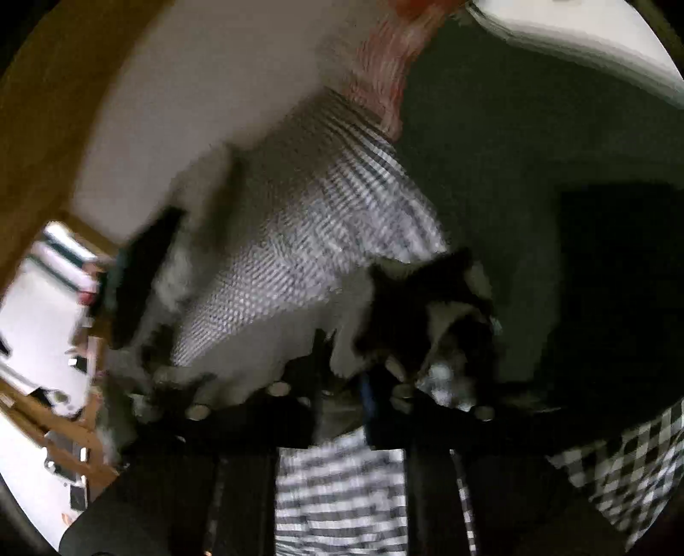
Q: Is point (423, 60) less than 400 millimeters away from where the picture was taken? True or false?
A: True
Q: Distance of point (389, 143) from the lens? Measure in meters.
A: Roughly 0.287 meters
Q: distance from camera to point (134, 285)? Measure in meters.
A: Roughly 0.606 meters
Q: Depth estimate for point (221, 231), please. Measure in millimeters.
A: Roughly 657 millimeters
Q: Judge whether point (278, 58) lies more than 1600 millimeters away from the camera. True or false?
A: False
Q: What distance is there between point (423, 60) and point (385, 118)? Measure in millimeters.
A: Roughly 143 millimeters
